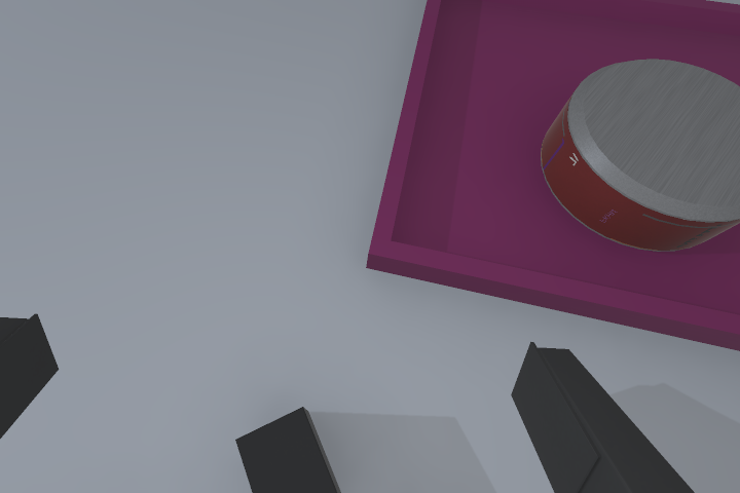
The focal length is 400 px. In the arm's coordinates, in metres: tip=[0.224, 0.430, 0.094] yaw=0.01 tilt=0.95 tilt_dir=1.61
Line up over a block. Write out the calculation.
Block: at (287, 457)
Spot straight below the gripper: (308, 391)
Gap right in the image ~ -0.002 m
Gap up in the image ~ -0.022 m
Image right, in the arm's axes = (cos(yaw), sin(yaw)) = (cos(0.01), sin(0.01)) = (1.000, 0.010)
Image up, in the arm's axes = (-sin(yaw), cos(yaw)) = (-0.010, 1.000)
Move = gap right * image right + gap up * image up = -0.002 * (1.000, 0.010) + (-0.022) * (-0.010, 1.000) = (-0.002, -0.022) m
Goal = tip + move = (0.224, 0.430) + (-0.002, -0.022) = (0.222, 0.408) m
Length of the move = sqrt((-0.002)**2 + (-0.022)**2) = 0.022 m
Lined up before the move (within 0.02 m)? 0.022 >= 0.02, so no
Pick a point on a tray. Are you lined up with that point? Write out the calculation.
Tray: at (507, 192)
Spot straight below the gripper: (308, 391)
Gap right in the image ~ 0.089 m
Gap up in the image ~ 0.095 m
Image right, in the arm's axes = (cos(yaw), sin(yaw)) = (cos(0.01), sin(0.01)) = (1.000, 0.010)
Image up, in the arm's axes = (-sin(yaw), cos(yaw)) = (-0.010, 1.000)
Move = gap right * image right + gap up * image up = 0.089 * (1.000, 0.010) + 0.095 * (-0.010, 1.000) = (0.088, 0.096) m
Goal = tip + move = (0.224, 0.430) + (0.088, 0.096) = (0.312, 0.526) m
Length of the move = sqrt(0.088**2 + 0.096**2) = 0.130 m
Lined up (within 0.02 m)? 0.130 >= 0.02, so no
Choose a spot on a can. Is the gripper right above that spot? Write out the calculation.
Can: at (658, 154)
Spot straight below the gripper: (308, 391)
Gap right in the image ~ 0.134 m
Gap up in the image ~ 0.092 m
Image right, in the arm's axes = (cos(yaw), sin(yaw)) = (cos(0.01), sin(0.01)) = (1.000, 0.010)
Image up, in the arm's axes = (-sin(yaw), cos(yaw)) = (-0.010, 1.000)
Move = gap right * image right + gap up * image up = 0.134 * (1.000, 0.010) + 0.092 * (-0.010, 1.000) = (0.133, 0.093) m
Goal = tip + move = (0.224, 0.430) + (0.133, 0.093) = (0.357, 0.523) m
Length of the move = sqrt(0.133**2 + 0.093**2) = 0.162 m
Lined up (within 0.02 m)? 0.162 >= 0.02, so no
